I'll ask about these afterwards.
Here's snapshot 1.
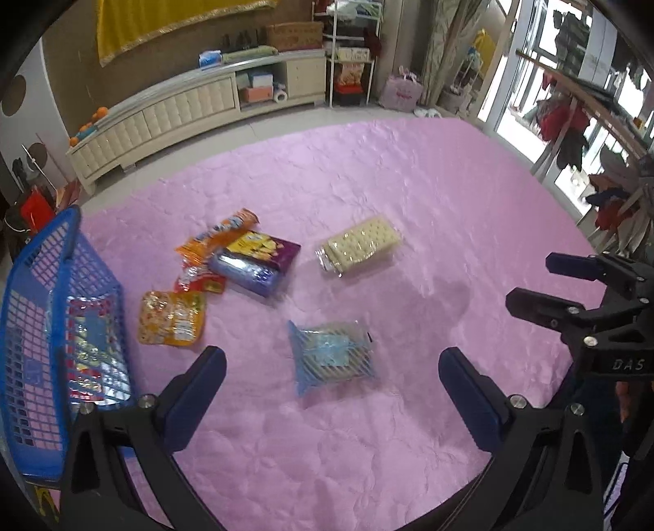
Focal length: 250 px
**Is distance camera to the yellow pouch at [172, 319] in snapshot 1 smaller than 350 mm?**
Yep.

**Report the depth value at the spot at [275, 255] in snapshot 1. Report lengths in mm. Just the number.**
261

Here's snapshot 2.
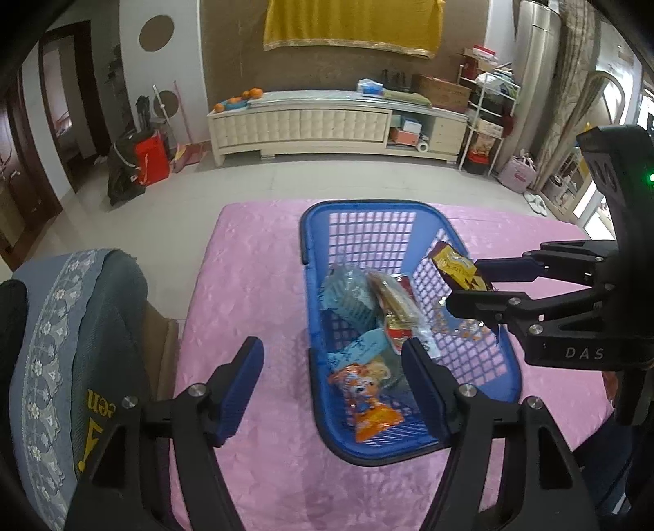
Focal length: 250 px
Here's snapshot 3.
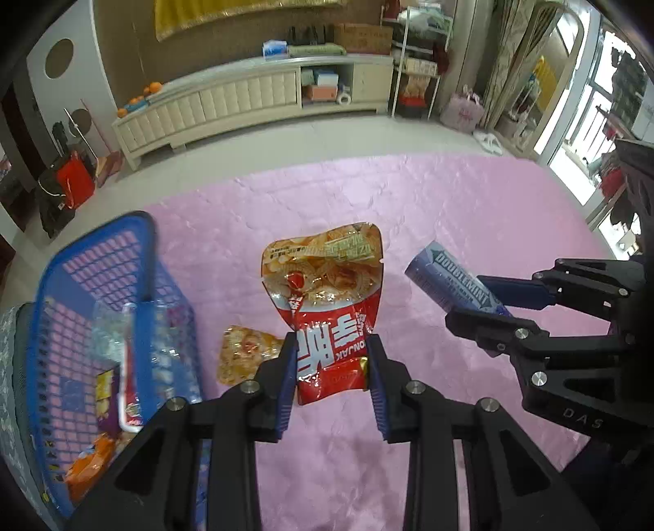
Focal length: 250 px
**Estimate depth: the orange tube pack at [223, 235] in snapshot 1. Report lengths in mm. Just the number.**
260

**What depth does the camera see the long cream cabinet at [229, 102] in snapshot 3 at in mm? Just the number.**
1073

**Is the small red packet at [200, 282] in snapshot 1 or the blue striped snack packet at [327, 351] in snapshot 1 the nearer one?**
blue striped snack packet

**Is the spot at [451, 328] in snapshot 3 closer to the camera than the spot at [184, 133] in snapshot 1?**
Yep.

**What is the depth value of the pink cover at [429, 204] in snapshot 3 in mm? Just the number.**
348

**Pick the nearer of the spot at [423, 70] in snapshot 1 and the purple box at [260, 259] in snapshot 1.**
purple box at [260, 259] in snapshot 1

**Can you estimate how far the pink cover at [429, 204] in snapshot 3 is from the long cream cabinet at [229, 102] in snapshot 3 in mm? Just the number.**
1331

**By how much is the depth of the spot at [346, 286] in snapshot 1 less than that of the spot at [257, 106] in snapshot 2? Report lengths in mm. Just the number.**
926

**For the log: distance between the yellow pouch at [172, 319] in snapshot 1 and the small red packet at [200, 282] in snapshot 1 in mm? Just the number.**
53

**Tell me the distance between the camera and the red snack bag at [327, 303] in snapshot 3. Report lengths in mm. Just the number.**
117

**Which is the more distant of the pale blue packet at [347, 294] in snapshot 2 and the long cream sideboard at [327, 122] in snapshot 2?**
long cream sideboard

